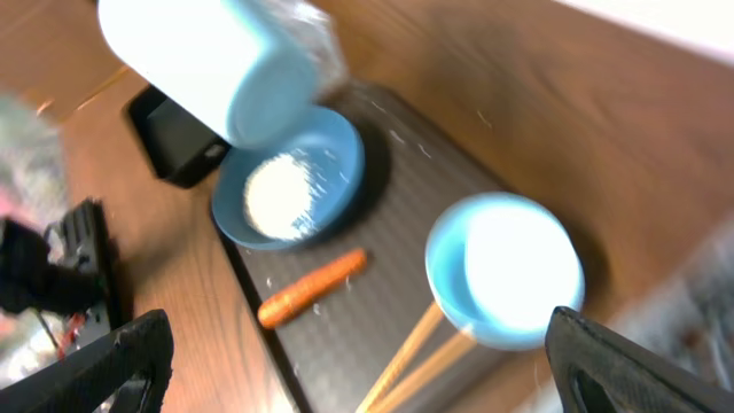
> Along the approach axis only, how far from the fingertips to the light-blue bowl at pixel (500, 337)? Use a full sentence.
The axial distance from the jaws to the light-blue bowl at pixel (500, 337) is 15.1 cm.
> Would the carrot at pixel (289, 302) remain out ahead of the end effector after it moves 52 cm forward? Yes or no?
No
> I need to line up with the light-blue bowl at pixel (500, 337). How far sideways? Use a full sentence.
Relative to the jaws, the side-to-side position of the light-blue bowl at pixel (500, 337) is 10.7 cm to the right.
> Determine the left-right offset of the carrot at pixel (289, 302) from the fingertips. Use a full sentence.
Laterally, the carrot at pixel (289, 302) lies away from the gripper tips by 8.0 cm to the left.
